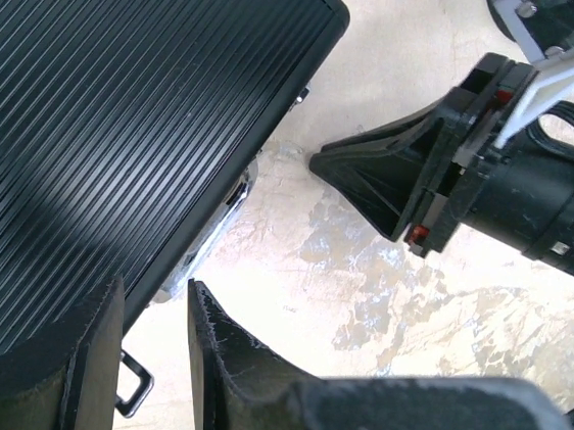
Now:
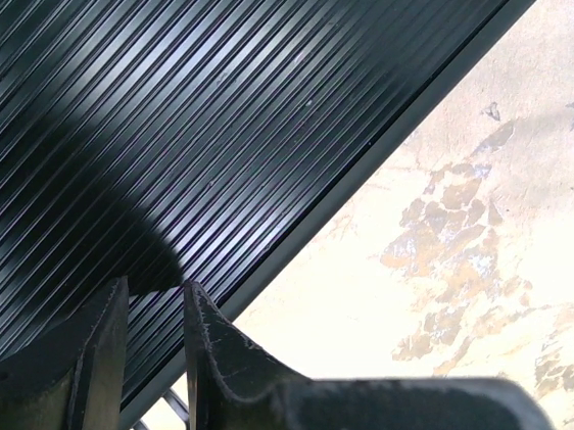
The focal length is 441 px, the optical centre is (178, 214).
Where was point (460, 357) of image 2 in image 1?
[398, 345]
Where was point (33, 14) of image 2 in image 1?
[2, 73]
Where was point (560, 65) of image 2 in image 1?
[403, 96]
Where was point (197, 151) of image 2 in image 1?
[115, 151]
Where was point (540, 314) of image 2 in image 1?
[461, 300]
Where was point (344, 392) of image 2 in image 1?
on the gripper
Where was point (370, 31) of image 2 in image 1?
[219, 69]
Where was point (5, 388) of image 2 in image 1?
on the gripper
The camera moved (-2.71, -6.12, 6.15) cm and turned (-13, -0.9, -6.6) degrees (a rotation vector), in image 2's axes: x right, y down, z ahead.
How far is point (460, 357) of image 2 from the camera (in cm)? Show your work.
In image 1: (398, 345)
Lens distortion: small
With the camera's turn undone = (398, 345) rotated by (13, 0.9, 6.6) degrees = (386, 266)
Shift in y = 266 - 357 = -91 px
Pixels from centre = 266 - 214 = 52 px
Depth = (focal length × move down - pixels from centre × move ahead) / shift = (441 × (-6.12) - 52 × 6.15) / (-91) = (-2698.92 - 319.8) / (-91) = -3018.72 / (-91) = 33.2 cm
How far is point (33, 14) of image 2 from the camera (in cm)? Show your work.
In image 1: (2, 73)
Lens distortion: small
With the camera's turn undone = (2, 73) rotated by (13, 0.9, 6.6) degrees = (16, -69)
Shift in y = -69 - 14 = -83 px
Pixels from centre = -69 - 214 = -283 px
Depth = (focal length × move down - pixels from centre × move ahead) / shift = (441 × (-6.12) - (-283) × 6.15) / (-83) = (-2698.92 - (-1740.45)) / (-83) = -958.47 / (-83) = 11.5 cm
